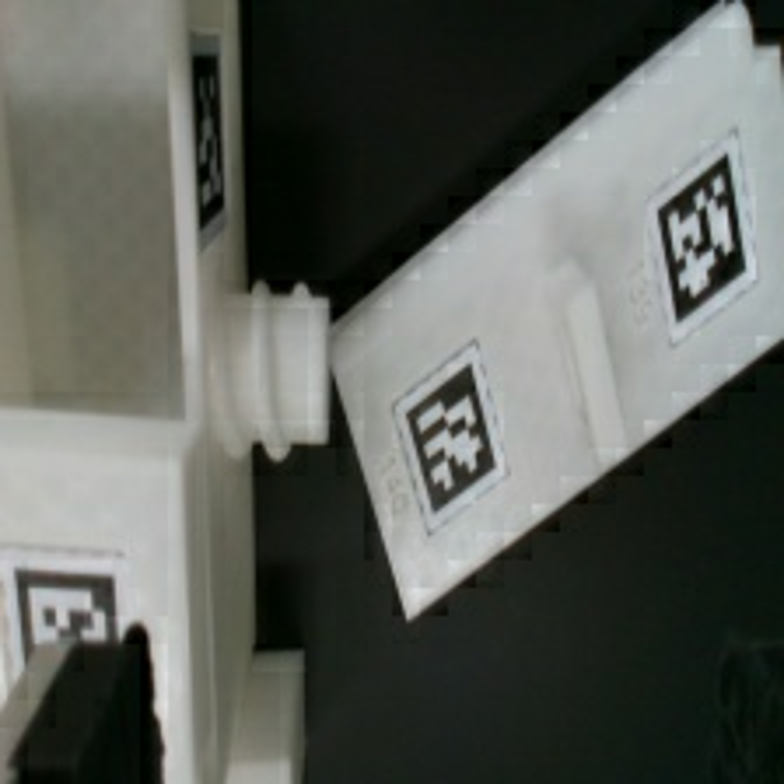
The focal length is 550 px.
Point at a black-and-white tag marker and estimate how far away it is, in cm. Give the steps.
Position in the image: (701, 222)
Edge pixels: (655, 245), (752, 231)
Size in the image = sqrt((752 - 655)^2 + (245 - 231)^2) = 98 px
True size: about 2.7 cm
Depth = focal length * true size / size in the image = 550 * 2.7 / 98 = 15.2 cm
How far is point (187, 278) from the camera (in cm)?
11.2
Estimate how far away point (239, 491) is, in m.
0.154
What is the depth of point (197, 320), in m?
0.114
